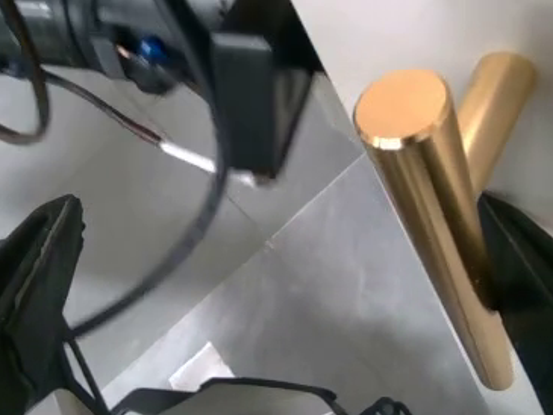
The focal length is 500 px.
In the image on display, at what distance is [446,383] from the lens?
0.723 metres

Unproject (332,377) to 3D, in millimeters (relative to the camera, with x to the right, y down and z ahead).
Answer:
(90, 279, 816)

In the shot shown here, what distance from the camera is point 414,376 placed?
747mm

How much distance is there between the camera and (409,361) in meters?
0.759

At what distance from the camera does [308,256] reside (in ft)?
3.017

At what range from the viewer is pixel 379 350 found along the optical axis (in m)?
0.783

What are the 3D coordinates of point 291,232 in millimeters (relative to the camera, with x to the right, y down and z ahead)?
(26, 48, 958)

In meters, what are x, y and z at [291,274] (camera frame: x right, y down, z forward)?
(0.026, 0.125, 0.922)

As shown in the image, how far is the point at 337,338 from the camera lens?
2.705 ft

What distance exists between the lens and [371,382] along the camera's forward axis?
2.553 ft

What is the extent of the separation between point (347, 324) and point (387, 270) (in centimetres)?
11.1

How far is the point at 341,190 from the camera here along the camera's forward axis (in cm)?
94.4

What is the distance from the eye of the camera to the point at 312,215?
0.948 meters
